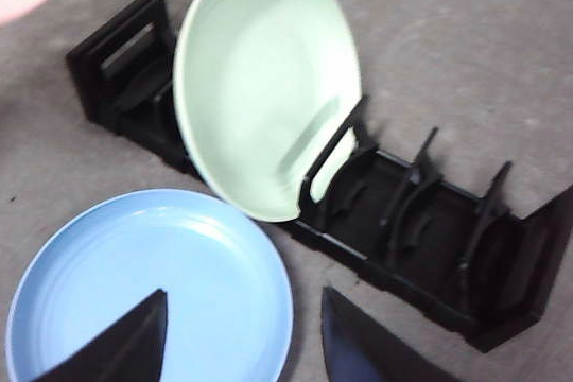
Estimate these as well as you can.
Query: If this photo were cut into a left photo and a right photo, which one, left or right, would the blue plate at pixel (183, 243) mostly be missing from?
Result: right
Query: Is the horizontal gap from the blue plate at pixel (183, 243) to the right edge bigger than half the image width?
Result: yes
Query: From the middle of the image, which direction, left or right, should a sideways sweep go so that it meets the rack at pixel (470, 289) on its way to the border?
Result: right
